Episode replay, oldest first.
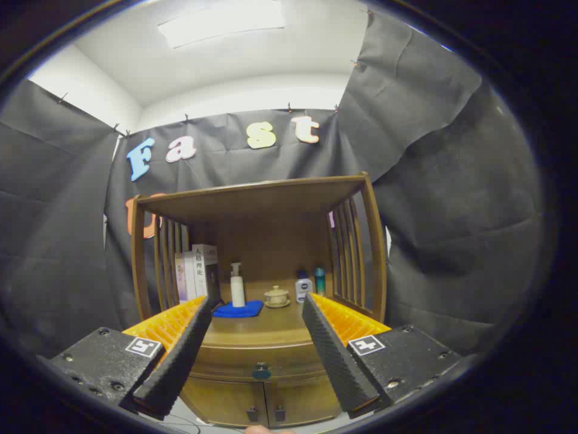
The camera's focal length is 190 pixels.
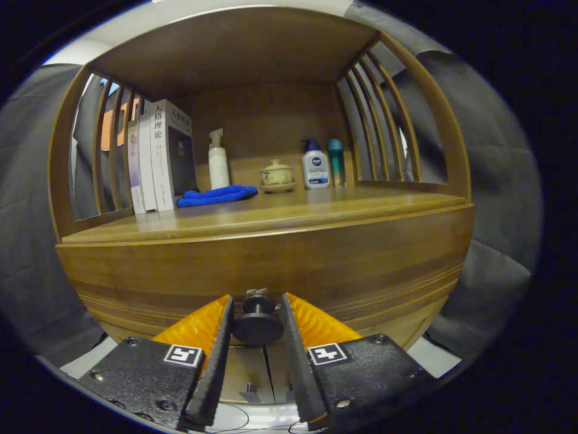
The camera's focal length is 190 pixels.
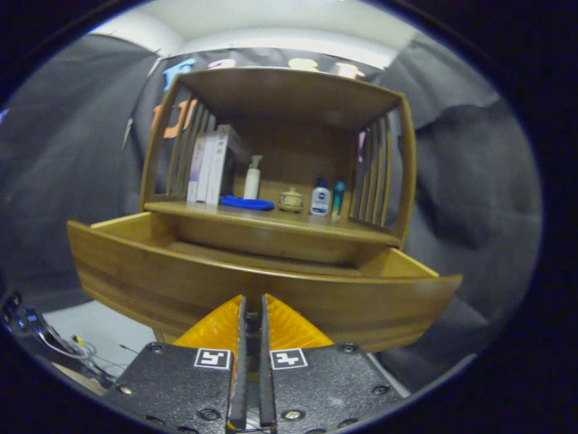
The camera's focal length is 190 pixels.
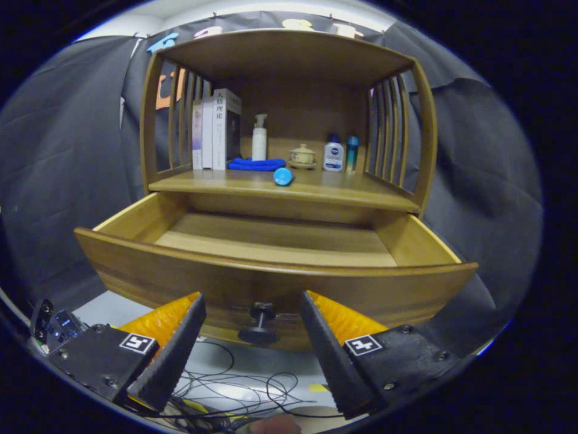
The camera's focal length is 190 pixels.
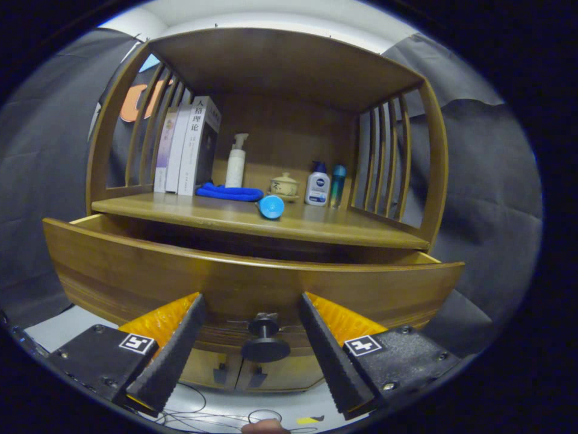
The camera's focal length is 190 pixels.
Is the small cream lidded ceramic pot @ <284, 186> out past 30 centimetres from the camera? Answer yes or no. yes
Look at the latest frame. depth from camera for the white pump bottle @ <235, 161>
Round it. 47 centimetres
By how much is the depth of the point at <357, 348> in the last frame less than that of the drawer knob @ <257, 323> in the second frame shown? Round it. 5 centimetres
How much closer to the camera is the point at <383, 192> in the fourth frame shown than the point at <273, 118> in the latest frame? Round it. 12 centimetres
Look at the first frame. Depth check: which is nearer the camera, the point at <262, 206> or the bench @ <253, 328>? the bench @ <253, 328>
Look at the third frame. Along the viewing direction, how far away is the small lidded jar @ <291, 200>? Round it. 60 centimetres
